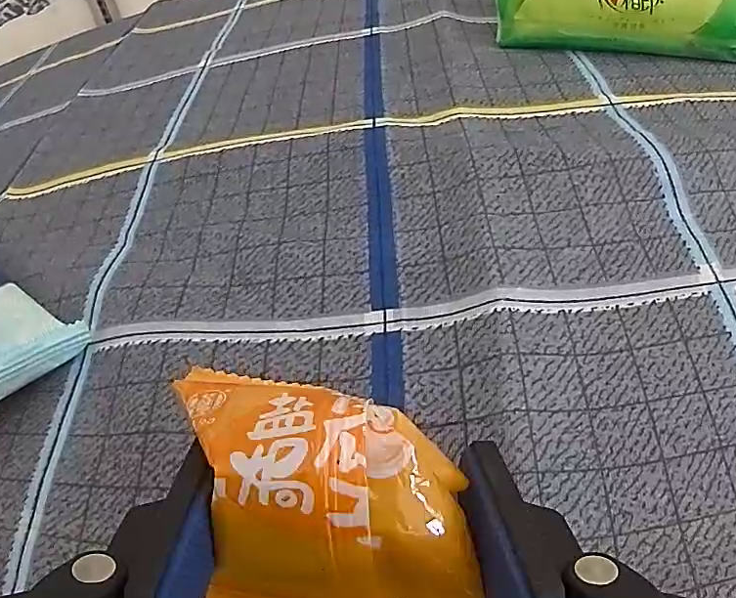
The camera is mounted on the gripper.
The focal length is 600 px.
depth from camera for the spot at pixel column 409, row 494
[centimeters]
Roughly 9.8 centimeters.
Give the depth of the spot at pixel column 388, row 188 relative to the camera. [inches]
Roughly 8.7 inches.
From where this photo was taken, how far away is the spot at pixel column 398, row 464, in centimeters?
Roughly 10.0 centimeters.
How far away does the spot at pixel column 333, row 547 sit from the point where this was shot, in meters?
Roughly 0.096 meters.
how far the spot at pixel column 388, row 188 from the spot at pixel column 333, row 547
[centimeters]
Roughly 15.1 centimeters.
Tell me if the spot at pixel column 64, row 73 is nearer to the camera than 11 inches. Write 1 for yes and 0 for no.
0
